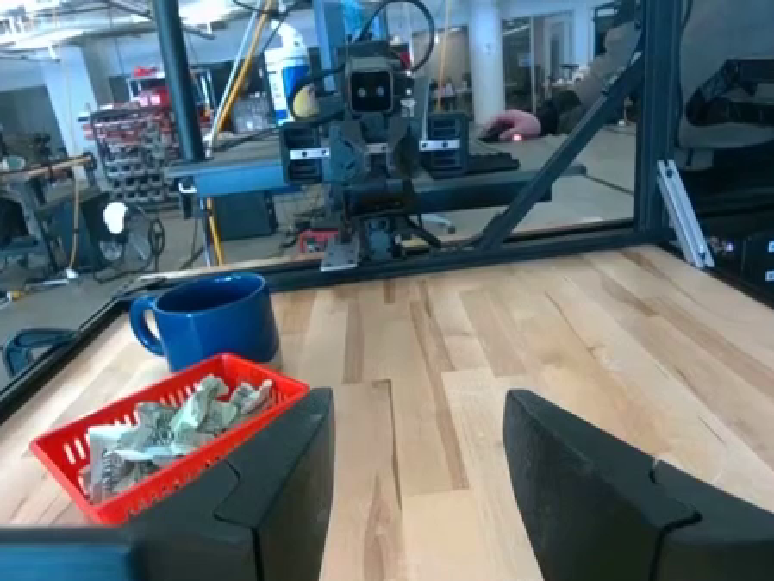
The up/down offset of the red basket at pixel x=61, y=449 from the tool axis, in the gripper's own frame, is 14.8 centimeters down.
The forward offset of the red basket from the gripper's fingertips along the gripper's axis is 21.0 centimeters.
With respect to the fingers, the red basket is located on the left.
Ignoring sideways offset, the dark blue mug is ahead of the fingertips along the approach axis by 31.4 centimeters.
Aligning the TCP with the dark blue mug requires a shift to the left.
